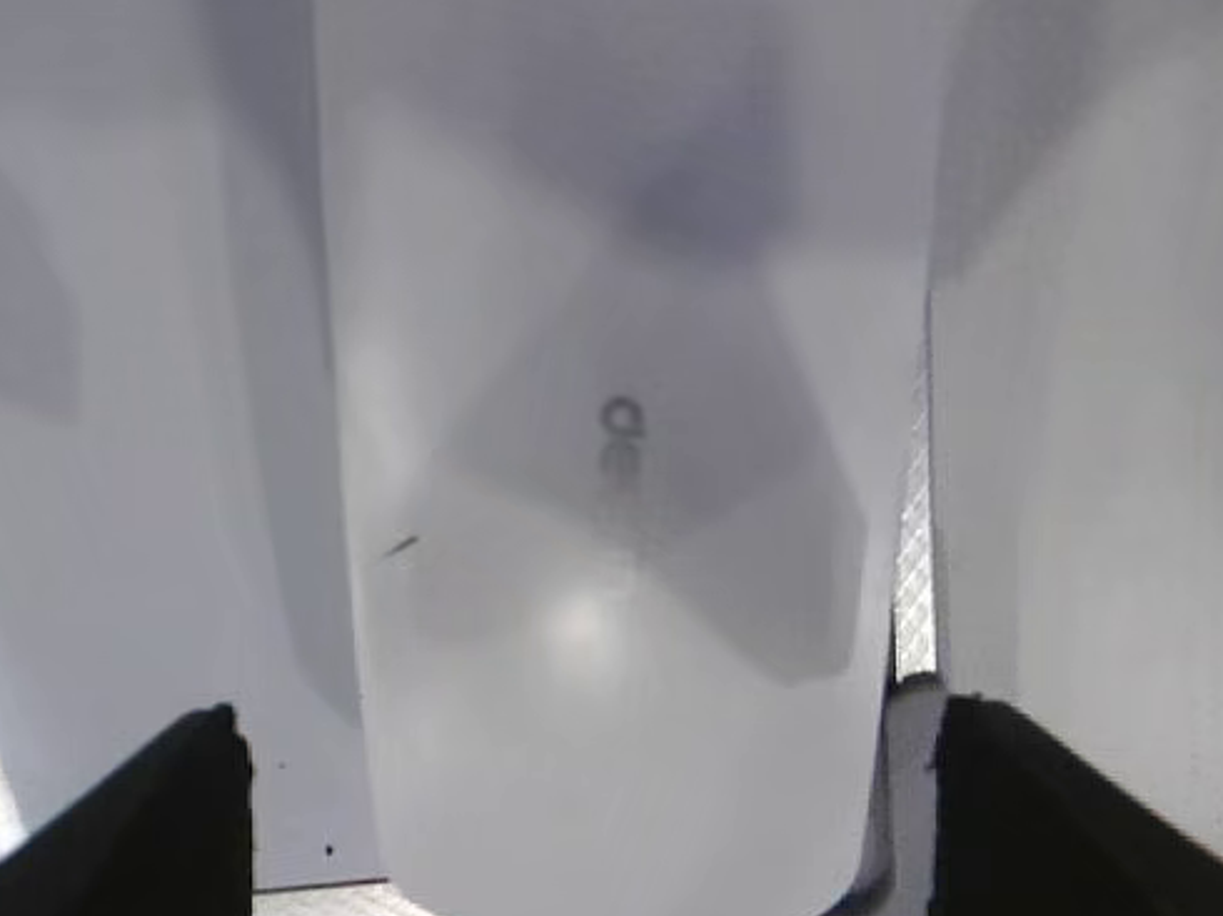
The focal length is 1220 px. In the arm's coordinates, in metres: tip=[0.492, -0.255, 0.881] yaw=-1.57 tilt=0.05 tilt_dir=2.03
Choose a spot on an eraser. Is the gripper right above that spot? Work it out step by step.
Eraser: pixel (617, 522)
Spot straight below the gripper: (590, 659)
Error right in the image ≈ 0.003 m
Error up in the image ≈ 0.018 m
Image right, in the arm's axes = (cos(yaw), sin(yaw)) = (cos(-1.57), sin(-1.57)) = (0.001, -1.000)
Image up, in the arm's axes = (-sin(yaw), cos(yaw)) = (1.000, 0.001)
Move = error right · image right + error up · image up = 0.003 · (0.001, -1.000) + 0.018 · (1.000, 0.001) = (0.018, -0.003) m
Goal = tip + move = (0.492, -0.255) + (0.018, -0.003) = (0.510, -0.258) m
Length of the move = √(0.018² + (-0.003)²) = 0.018 m
Lined up (within 0.02 m)? 0.018 < 0.02, so yes
